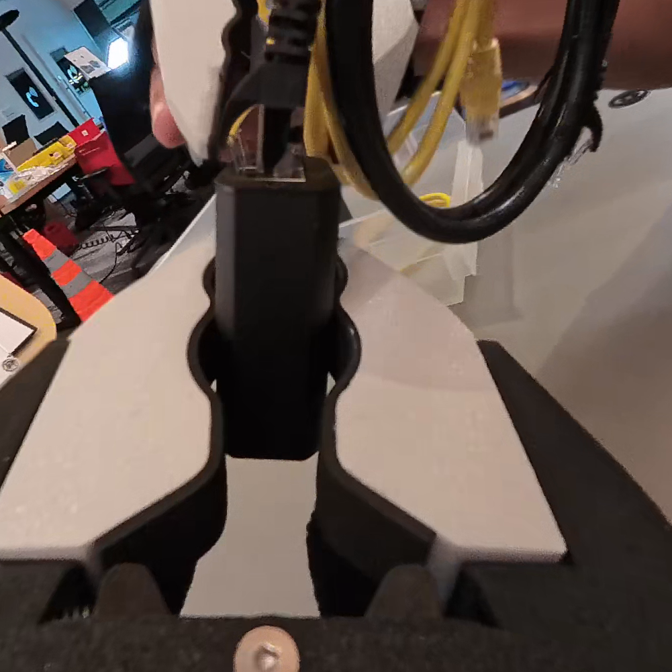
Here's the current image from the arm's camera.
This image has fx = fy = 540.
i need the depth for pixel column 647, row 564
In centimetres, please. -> The camera is 6.8 cm from pixel column 647, row 564.
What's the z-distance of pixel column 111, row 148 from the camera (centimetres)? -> Roughly 265.7 cm.
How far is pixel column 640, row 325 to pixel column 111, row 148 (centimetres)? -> 287.6 cm
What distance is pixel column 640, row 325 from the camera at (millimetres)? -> Roughly 338 mm.
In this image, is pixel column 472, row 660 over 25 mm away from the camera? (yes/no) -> yes
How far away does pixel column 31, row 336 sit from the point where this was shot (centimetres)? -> Maybe 44.8 cm.
